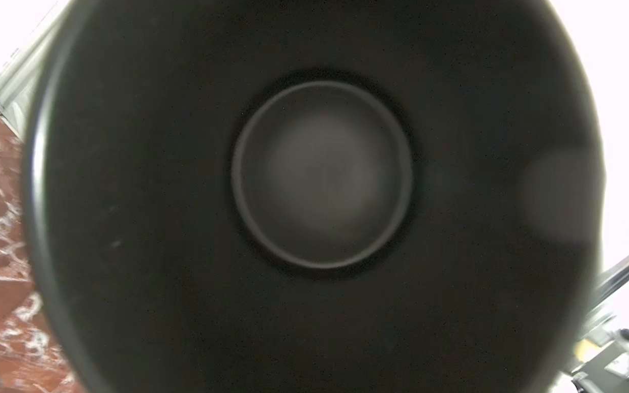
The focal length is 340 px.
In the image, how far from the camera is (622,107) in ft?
2.078

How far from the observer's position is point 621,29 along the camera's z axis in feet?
1.981

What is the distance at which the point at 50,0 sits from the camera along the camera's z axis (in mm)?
545

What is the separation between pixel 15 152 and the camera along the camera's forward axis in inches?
20.93

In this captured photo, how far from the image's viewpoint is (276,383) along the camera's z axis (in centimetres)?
8.0

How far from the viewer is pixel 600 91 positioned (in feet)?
2.058

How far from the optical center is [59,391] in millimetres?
382

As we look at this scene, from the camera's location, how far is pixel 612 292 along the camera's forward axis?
0.673m

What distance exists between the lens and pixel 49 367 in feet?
1.269

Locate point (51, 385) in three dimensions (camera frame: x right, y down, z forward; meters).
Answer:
(-0.293, 0.195, 0.378)

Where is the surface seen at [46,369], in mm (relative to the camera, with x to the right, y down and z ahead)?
(-305, 182, 383)

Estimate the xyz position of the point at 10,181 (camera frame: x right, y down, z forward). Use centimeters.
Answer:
(-46.3, -2.1, 49.1)
